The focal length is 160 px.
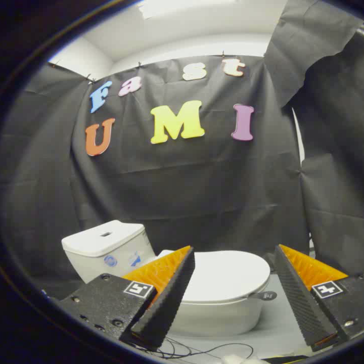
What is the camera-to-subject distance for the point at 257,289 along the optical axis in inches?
12.49

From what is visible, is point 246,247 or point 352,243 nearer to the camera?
point 352,243

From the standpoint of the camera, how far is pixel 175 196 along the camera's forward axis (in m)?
1.17

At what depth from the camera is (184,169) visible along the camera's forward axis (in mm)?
1140

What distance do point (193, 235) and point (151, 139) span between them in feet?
2.88

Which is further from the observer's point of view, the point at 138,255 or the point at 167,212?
the point at 167,212

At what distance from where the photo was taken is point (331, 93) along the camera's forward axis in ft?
1.22

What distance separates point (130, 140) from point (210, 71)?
0.93 meters

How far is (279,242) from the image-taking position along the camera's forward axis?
96.1 centimetres

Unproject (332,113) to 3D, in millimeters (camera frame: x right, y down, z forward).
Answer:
(626, -378, 429)

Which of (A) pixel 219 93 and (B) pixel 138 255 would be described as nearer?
(B) pixel 138 255

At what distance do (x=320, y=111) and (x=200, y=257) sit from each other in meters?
0.98

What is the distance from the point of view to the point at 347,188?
1.407 feet

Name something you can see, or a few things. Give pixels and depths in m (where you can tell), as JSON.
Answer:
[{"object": "small white toilet", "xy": [212, 308]}, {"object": "white lid", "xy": [228, 275], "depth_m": 0.429}]

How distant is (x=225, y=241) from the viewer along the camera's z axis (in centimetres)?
111.6

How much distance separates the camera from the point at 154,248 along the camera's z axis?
124.0cm

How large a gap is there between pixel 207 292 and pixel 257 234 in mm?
850

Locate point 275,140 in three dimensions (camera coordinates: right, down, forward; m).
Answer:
(0.604, -0.333, 0.928)
